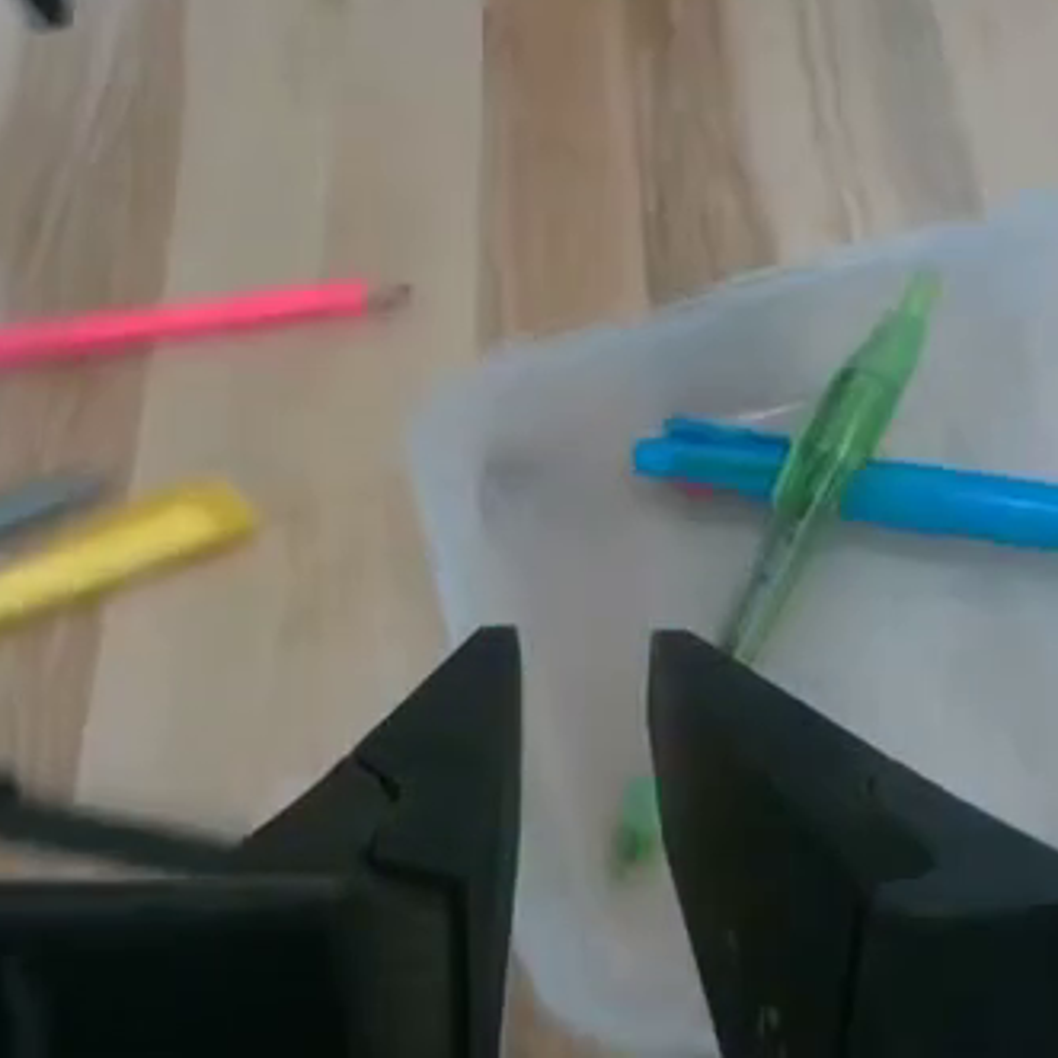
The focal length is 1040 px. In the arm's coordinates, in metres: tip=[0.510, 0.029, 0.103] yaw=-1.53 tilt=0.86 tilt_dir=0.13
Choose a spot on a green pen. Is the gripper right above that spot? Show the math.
Green pen: at (829, 458)
Spot straight below the gripper: (594, 845)
Gap right in the image ≈ 0.052 m
Gap up in the image ≈ 0.073 m
Image right, in the arm's axes = (cos(yaw), sin(yaw)) = (cos(-1.53), sin(-1.53)) = (0.041, -0.999)
Image up, in the arm's axes = (-sin(yaw), cos(yaw)) = (0.999, 0.041)
Move = gap right × image right + gap up × image up = 0.052 × (0.041, -0.999) + 0.073 × (0.999, 0.041) = (0.075, -0.049) m
Goal = tip + move = (0.510, 0.029) + (0.075, -0.049) = (0.585, -0.020) m
Length of the move = √(0.075² + (-0.049)²) = 0.090 m
Lined up (within 0.02 m)? 0.090 ≥ 0.02, so no
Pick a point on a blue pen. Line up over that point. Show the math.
Blue pen: at (989, 509)
Spot straight below the gripper: (594, 845)
Gap right in the image ≈ 0.084 m
Gap up in the image ≈ 0.062 m
Image right, in the arm's axes = (cos(yaw), sin(yaw)) = (cos(-1.53), sin(-1.53)) = (0.041, -0.999)
Image up, in the arm's axes = (-sin(yaw), cos(yaw)) = (0.999, 0.041)
Move = gap right × image right + gap up × image up = 0.084 × (0.041, -0.999) + 0.062 × (0.999, 0.041) = (0.065, -0.081) m
Goal = tip + move = (0.510, 0.029) + (0.065, -0.081) = (0.575, -0.052) m
Length of the move = √(0.065² + (-0.081)²) = 0.104 m
Already lined up (within 0.02 m)? 0.104 ≥ 0.02, so no
